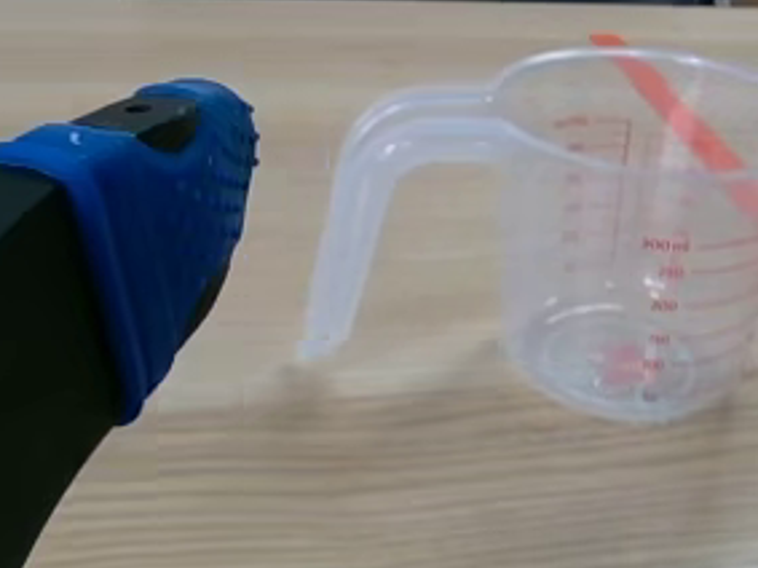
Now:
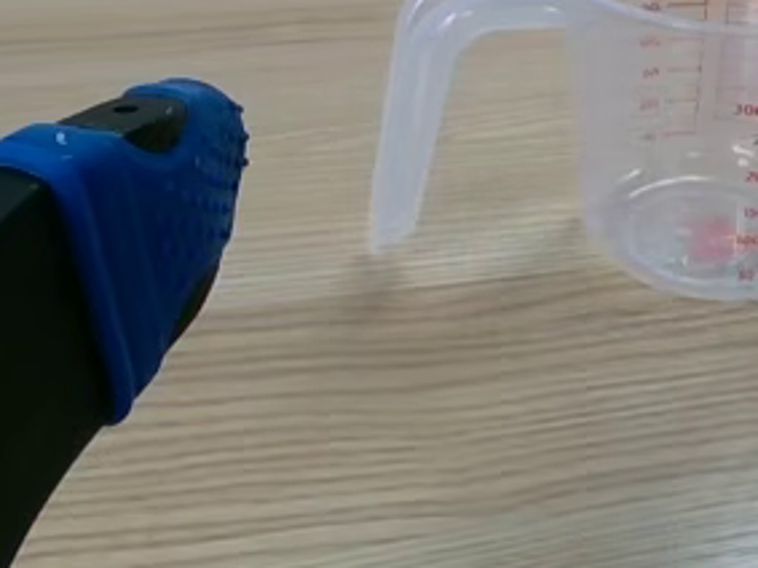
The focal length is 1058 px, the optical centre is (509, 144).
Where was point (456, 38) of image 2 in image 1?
[395, 166]
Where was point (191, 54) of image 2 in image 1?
hidden
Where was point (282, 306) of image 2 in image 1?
[214, 409]
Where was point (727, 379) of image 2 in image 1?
[628, 495]
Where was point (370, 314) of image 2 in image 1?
[298, 420]
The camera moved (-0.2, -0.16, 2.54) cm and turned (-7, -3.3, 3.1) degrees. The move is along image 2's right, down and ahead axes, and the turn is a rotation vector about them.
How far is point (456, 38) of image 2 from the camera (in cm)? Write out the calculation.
Match in image 1: (395, 166)
Lens distortion: small
Corrected for the turn = (395, 166) rotated by (7, 3.3, -3.1) degrees = (454, 41)
Shift in y = 41 − 38 = 3 px, too small to triangulate
Depth by eye ≈ 26.7 cm
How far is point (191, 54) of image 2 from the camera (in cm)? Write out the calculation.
Match in image 1: hidden, so can't triangulate
Depth by eye ≈ 40.7 cm
